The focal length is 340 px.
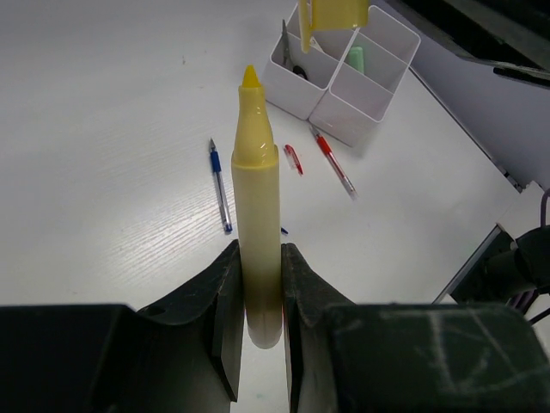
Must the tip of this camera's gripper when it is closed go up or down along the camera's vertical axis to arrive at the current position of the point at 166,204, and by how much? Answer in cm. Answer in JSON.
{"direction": "up", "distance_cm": 2.5}

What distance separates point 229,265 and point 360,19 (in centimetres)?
8.0

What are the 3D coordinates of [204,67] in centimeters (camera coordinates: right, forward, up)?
(-11.2, 51.3, 22.0)

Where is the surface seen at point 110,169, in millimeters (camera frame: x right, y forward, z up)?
(-197, 395, 49)

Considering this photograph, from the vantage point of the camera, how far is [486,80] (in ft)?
2.19

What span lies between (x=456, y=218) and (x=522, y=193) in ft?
0.68

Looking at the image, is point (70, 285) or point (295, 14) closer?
point (70, 285)

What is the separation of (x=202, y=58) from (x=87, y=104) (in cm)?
18.9

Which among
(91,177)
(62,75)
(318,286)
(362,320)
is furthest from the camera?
(62,75)

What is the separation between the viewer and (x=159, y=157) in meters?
0.42

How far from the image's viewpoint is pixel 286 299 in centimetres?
8.2

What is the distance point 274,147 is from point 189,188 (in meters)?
0.34

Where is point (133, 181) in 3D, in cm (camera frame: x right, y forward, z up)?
(-17.1, 39.9, 3.6)

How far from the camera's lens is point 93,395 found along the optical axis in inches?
1.13

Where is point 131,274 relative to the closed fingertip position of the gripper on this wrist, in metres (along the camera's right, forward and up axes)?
(-0.148, 0.205, -0.051)

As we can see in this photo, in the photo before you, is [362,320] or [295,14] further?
[295,14]

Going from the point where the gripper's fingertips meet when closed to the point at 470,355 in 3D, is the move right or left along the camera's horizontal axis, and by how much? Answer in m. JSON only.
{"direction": "right", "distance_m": 0.024}

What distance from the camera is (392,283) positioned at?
46.7 cm

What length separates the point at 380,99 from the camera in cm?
50.8

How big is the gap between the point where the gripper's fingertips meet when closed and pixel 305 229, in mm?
308

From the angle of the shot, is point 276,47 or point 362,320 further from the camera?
point 276,47

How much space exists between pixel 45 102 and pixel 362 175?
0.44 m

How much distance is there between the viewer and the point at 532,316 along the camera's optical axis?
53.8cm

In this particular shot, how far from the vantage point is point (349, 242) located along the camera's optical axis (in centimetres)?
47.1

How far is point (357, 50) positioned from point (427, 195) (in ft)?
0.86

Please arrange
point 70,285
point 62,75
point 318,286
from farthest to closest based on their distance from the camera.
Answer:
point 62,75 > point 70,285 > point 318,286

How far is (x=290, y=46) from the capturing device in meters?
0.49
